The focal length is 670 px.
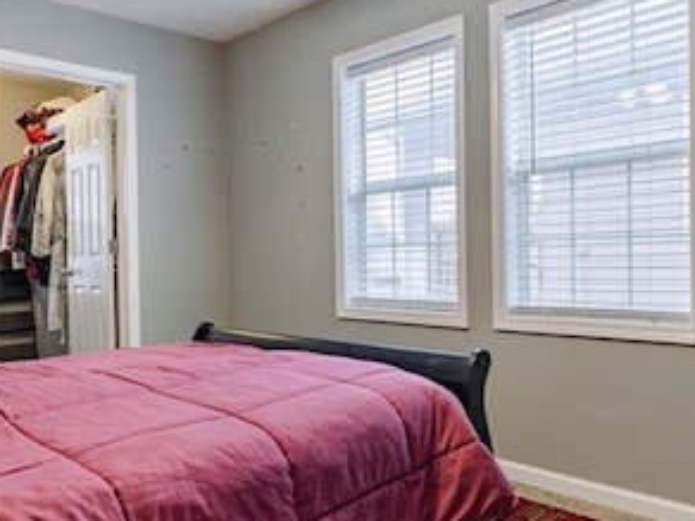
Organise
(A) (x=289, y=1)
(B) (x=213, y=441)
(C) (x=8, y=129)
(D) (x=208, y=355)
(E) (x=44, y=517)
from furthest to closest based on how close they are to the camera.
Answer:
(C) (x=8, y=129), (A) (x=289, y=1), (D) (x=208, y=355), (B) (x=213, y=441), (E) (x=44, y=517)

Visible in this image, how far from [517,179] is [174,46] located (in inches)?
95.7

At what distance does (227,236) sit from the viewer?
14.6ft

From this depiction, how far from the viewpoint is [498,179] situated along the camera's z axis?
116 inches

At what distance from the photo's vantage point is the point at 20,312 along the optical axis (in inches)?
201

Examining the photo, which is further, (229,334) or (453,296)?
(453,296)

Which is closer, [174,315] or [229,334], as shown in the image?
[229,334]

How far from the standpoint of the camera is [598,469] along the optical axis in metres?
2.65

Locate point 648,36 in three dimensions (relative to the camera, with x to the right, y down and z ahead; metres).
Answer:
(1.13, -0.84, 2.50)

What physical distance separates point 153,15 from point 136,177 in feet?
3.07

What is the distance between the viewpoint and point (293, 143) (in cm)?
398

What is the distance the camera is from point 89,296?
419cm

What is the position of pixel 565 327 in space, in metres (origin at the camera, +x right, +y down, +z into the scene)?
(0.90, 0.27, 2.74)

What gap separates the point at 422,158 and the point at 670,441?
1.69m

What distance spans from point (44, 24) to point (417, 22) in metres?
2.01

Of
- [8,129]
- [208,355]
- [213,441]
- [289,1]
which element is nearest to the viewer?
[213,441]

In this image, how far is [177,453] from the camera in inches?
51.0

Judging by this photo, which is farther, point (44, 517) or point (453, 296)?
point (453, 296)

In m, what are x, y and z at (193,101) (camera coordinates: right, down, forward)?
(-0.97, -1.01, 4.30)

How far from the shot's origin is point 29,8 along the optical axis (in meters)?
3.61

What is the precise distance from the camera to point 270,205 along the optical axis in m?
4.16

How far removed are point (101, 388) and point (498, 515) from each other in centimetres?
113

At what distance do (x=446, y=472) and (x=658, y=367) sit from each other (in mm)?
1171
